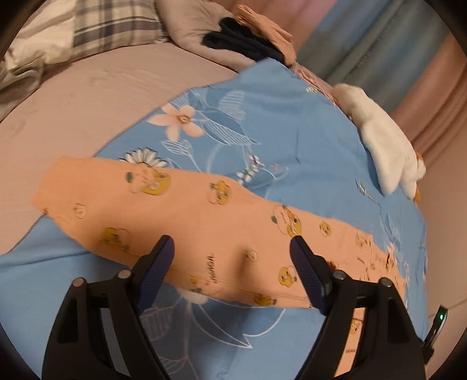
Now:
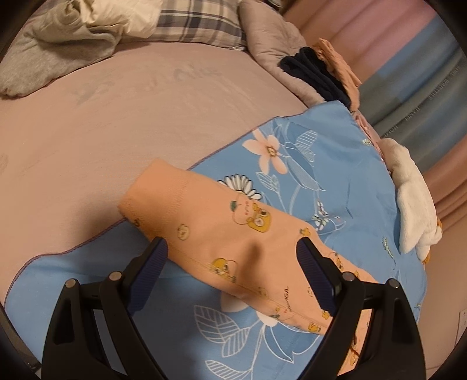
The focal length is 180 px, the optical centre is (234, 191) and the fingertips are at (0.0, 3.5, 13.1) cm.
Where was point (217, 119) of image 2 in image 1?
[124, 108]
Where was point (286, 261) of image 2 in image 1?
[199, 223]
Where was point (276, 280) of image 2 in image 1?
[191, 248]
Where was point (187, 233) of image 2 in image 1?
[84, 212]
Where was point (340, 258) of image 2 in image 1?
[293, 210]
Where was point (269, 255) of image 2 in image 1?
[170, 219]
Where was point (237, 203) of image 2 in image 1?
[133, 174]
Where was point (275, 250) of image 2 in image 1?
[177, 211]
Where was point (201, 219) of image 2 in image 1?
[98, 197]
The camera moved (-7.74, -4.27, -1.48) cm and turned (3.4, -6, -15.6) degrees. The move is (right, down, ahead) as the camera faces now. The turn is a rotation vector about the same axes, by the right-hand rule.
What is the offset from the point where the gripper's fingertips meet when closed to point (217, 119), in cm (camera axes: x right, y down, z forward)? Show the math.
In image 1: (124, 108)
Lens distortion: too large to triangulate
Estimated depth ≈ 24.4 cm
Right of the camera ≈ -2.4 cm
Down from the camera ≈ -10.3 cm
From the fingertips = (right, down, depth) − fingertips = (-2.4, -10.3, 24.4) − (0.0, 3.5, 13.1) = (-2.4, -13.8, 11.3) cm
If I closed now, would that point be between the fingertips? no
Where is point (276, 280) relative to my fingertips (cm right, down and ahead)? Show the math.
In image 1: (191, 248)
Lens distortion: too large to triangulate
Estimated depth ≈ 15.9 cm
Right of the camera ≈ 4.2 cm
Down from the camera ≈ 8.8 cm
From the fingertips = (right, down, depth) − fingertips = (4.2, 8.8, 15.9) − (0.0, 3.5, 13.1) = (4.2, 5.3, 2.8) cm
If I closed now, would that point be between the fingertips? no
